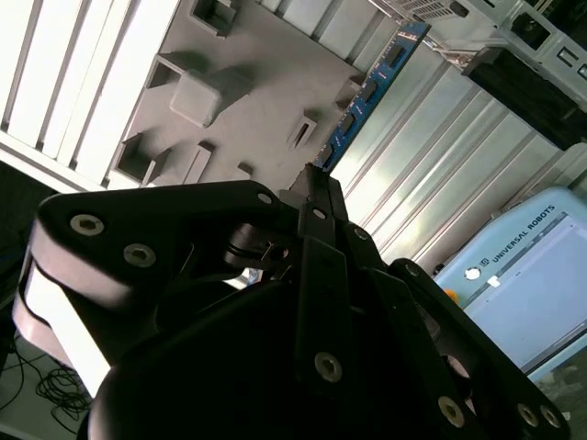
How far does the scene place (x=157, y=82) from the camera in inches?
13.34

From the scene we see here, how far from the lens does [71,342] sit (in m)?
0.072

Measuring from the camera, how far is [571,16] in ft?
1.011

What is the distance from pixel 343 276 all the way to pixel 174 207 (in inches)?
1.79

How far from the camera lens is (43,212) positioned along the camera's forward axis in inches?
2.77

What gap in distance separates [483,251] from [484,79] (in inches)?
8.49

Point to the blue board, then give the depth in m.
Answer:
(371, 95), 0.167 m

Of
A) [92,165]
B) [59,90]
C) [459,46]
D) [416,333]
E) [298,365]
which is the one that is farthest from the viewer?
[92,165]

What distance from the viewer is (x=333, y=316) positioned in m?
0.078

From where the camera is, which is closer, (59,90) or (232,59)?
(232,59)

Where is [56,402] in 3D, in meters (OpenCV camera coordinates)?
(-1.076, 0.831, 1.635)

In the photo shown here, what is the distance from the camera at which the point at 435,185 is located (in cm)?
39.8

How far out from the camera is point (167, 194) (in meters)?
0.092

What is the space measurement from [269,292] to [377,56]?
0.323 metres

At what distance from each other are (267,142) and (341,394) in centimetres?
33.9

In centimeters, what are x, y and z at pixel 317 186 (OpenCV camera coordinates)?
(1.0, -1.4, 14.8)

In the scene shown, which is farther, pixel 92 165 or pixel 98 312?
pixel 92 165

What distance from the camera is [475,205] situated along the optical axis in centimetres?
40.5
